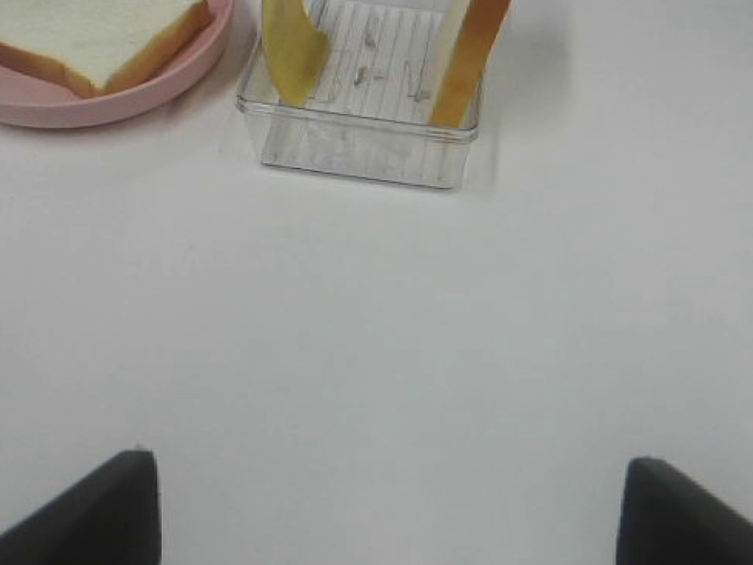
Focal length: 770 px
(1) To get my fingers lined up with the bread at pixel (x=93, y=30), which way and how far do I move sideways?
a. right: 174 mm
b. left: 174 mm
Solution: b
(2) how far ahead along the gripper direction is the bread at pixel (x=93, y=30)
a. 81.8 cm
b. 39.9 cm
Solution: b
